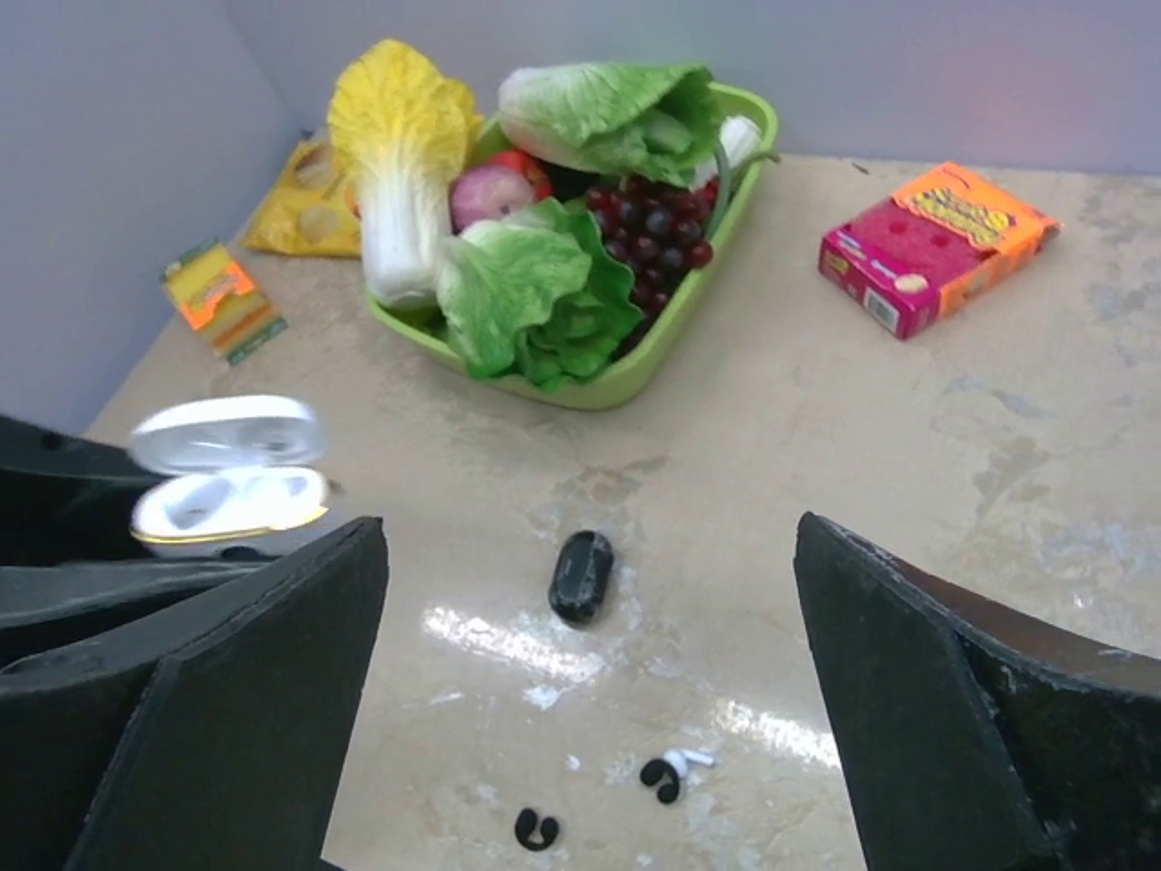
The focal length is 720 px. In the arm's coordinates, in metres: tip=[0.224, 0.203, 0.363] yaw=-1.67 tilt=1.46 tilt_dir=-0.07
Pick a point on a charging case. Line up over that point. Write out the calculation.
Charging case: pixel (243, 494)
Where the gripper would land: (710, 785)
Error right in the picture ~ -0.106 m
Error up in the picture ~ 0.033 m
Picture right, in the arm's axes = (cos(yaw), sin(yaw)) = (cos(-1.67), sin(-1.67)) = (-0.099, -0.995)
Picture up, in the arm's axes = (-sin(yaw), cos(yaw)) = (0.995, -0.099)
Move = error right * picture right + error up * picture up = -0.106 * (-0.099, -0.995) + 0.033 * (0.995, -0.099) = (0.043, 0.102) m
Goal = tip + move = (0.224, 0.203) + (0.043, 0.102) = (0.267, 0.305) m
Distance to move = sqrt(0.043**2 + 0.102**2) = 0.111 m
Already lined up (within 0.02 m)? 0.111 >= 0.02, so no
